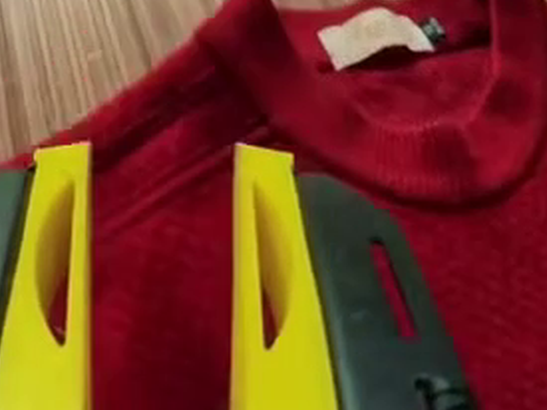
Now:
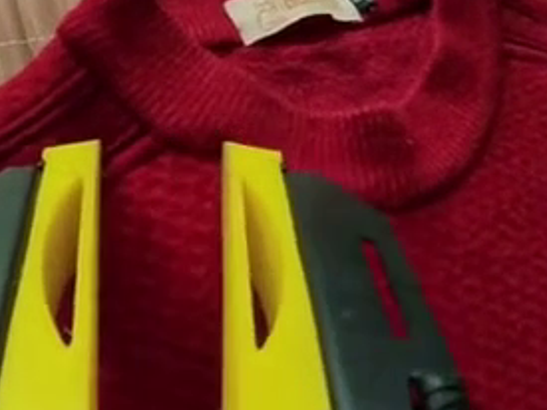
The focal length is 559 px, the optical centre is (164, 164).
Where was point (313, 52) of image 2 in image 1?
[391, 77]
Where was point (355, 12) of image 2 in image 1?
[427, 43]
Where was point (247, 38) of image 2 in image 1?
[337, 63]
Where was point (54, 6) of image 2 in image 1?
[170, 28]
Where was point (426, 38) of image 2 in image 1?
[487, 66]
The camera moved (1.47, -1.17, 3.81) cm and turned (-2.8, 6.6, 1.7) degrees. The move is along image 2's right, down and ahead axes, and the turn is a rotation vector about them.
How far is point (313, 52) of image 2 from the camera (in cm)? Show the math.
In image 1: (391, 77)
Lens distortion: too large to triangulate
Depth by eye ≈ 21.3 cm
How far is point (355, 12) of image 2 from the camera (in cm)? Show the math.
In image 1: (427, 43)
Lens distortion: too large to triangulate
Depth by eye ≈ 22.6 cm
